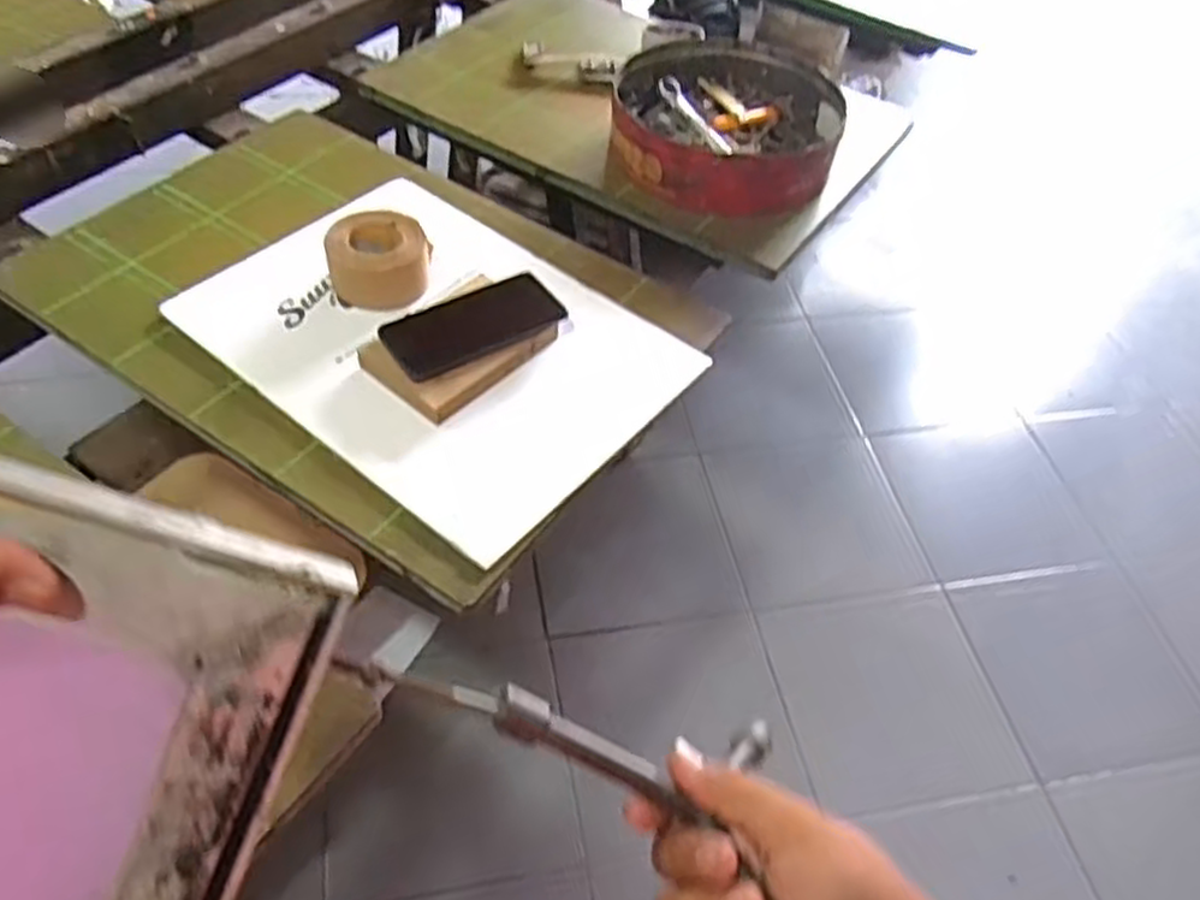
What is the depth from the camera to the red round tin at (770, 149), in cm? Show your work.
Edge pixels: (611, 128), (845, 128)
Actual size across the line of sight ~ 27.4 cm
Size in the image = 845 - 611 = 234 px
Focal length ~ 880 px
Depth = focal length * actual size / size in the image = 880 * 27.4 / 234 = 103.0 cm
